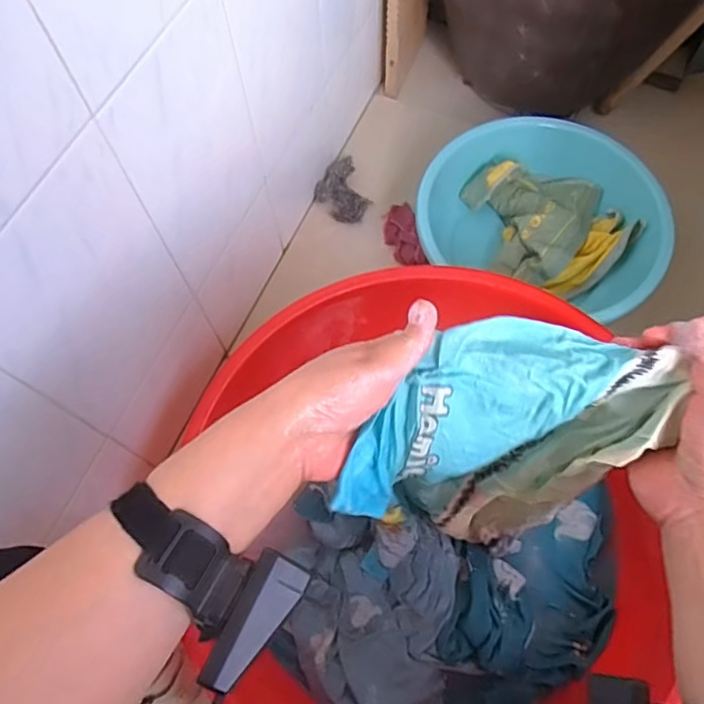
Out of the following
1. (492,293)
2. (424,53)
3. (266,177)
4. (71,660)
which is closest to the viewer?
(71,660)

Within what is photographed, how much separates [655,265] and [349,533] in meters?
0.56

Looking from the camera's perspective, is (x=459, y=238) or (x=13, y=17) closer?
(x=13, y=17)

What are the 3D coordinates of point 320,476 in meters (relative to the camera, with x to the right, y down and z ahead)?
(-0.018, 0.072, 0.333)

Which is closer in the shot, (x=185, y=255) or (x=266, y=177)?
(x=185, y=255)

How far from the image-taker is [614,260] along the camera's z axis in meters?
0.88

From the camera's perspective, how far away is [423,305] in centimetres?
34.6

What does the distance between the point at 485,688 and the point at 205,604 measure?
1.639 ft

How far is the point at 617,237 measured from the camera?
874 millimetres

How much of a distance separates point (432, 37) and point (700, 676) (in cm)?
110.3

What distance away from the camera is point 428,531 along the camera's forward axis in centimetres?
72.3

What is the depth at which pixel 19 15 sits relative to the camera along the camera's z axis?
360 millimetres

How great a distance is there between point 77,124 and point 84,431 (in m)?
0.32

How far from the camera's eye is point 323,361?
0.34m

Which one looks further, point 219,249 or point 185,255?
point 219,249

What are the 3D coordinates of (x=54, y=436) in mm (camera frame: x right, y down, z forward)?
(-291, 82, 563)

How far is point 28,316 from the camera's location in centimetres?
47.1

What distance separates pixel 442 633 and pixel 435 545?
97 mm

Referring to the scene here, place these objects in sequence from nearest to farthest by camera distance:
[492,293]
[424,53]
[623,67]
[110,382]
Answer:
[110,382], [492,293], [623,67], [424,53]

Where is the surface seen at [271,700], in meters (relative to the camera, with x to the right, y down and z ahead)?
(-0.085, 0.366, 0.604)

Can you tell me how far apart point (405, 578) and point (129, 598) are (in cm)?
48.3

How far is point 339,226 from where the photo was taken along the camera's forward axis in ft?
3.13

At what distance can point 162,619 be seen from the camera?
0.899 feet
